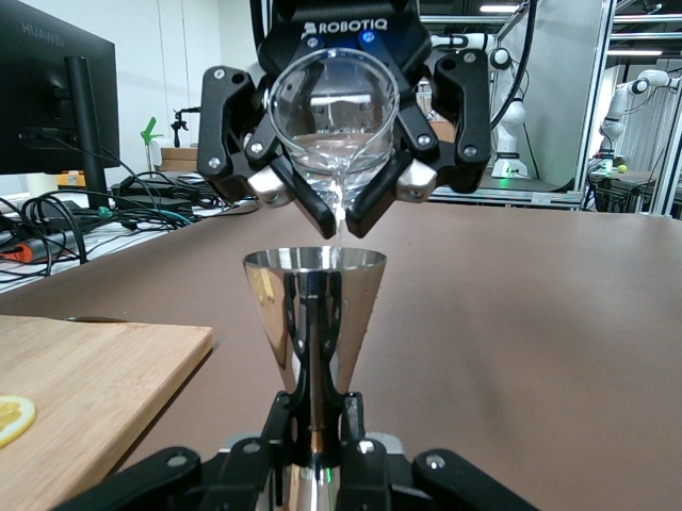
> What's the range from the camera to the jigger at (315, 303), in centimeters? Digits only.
11.4
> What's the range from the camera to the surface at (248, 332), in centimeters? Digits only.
39.9
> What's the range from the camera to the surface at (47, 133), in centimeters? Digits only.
84.8
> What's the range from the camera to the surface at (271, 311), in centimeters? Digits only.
11.9
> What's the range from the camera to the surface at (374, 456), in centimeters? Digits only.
11.3
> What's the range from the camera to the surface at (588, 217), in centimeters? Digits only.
113.9
